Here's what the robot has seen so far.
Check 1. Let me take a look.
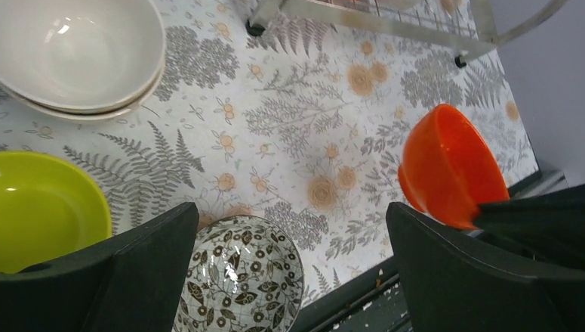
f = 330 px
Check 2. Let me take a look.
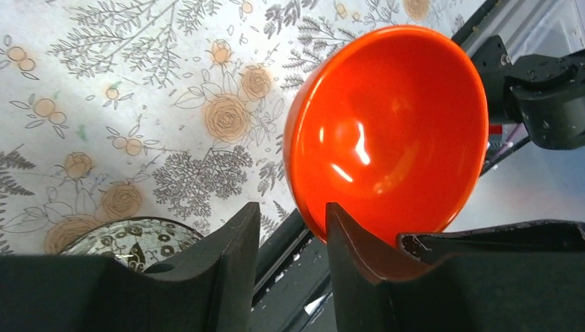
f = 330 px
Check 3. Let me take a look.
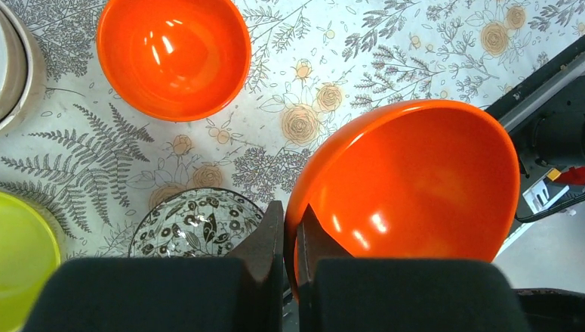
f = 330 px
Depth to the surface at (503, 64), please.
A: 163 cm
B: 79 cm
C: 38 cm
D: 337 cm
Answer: C
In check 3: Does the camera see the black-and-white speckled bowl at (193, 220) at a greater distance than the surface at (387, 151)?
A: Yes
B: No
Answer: A
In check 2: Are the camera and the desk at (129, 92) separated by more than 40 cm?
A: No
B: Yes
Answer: A
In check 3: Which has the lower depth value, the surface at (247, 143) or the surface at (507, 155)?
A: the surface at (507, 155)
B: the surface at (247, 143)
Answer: A
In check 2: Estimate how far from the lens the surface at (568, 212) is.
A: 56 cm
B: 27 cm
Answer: A
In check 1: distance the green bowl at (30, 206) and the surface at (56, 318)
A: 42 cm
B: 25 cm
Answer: B
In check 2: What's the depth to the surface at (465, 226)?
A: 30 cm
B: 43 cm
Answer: B
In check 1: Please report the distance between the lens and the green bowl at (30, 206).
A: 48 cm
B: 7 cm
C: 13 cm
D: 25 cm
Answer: D
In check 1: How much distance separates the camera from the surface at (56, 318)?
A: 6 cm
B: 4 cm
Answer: A
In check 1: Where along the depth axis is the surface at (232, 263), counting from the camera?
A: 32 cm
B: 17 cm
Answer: A
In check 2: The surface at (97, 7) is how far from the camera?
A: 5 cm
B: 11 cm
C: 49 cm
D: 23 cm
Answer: D
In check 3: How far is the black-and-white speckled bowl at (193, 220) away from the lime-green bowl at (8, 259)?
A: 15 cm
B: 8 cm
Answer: A
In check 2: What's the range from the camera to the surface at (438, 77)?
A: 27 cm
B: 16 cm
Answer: B
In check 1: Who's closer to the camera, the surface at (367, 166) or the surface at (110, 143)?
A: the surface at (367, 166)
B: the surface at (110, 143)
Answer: B
